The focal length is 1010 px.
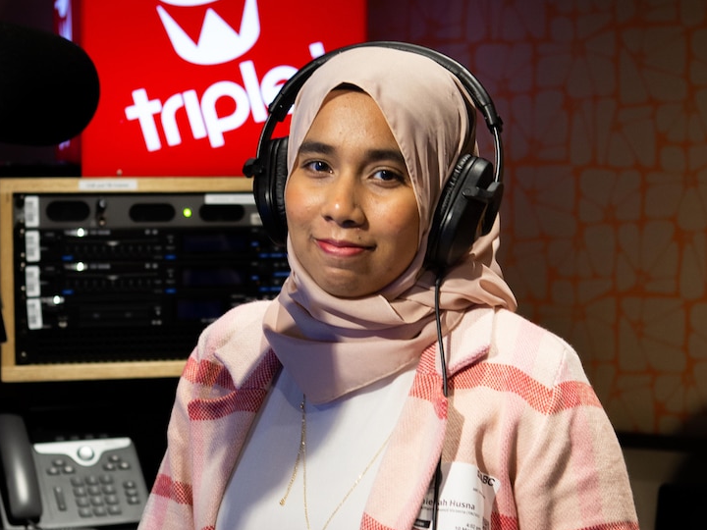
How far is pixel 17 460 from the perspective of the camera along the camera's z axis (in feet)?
6.37

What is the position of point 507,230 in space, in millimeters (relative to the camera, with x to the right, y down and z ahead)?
(392, -89, 2584)

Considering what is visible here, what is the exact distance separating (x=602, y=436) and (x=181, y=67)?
112 centimetres

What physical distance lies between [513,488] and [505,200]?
148cm

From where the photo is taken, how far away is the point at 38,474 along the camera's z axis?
196 centimetres

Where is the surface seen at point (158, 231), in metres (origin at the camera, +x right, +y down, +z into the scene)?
(-0.38, -0.07, 1.96)

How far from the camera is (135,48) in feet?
6.17

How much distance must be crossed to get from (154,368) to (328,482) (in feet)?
2.67

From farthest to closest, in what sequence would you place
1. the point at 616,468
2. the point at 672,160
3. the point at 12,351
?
the point at 672,160, the point at 12,351, the point at 616,468

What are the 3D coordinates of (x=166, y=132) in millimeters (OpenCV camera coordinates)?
(-358, -253, 1928)

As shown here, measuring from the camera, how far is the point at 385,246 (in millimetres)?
1209

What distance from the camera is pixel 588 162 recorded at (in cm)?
253

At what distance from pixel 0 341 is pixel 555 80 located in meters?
1.45

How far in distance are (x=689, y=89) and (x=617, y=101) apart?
17 centimetres

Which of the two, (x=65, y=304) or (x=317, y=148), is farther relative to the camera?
(x=65, y=304)

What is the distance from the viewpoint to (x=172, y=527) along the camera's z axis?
4.44 feet

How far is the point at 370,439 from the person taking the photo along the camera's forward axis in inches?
48.6

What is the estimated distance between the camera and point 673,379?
99.9 inches

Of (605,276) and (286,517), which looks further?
(605,276)

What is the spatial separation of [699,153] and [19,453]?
1.71 meters

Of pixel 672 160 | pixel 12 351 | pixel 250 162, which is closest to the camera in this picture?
pixel 250 162

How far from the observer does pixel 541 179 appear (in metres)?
2.56

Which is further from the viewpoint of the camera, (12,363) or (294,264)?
(12,363)
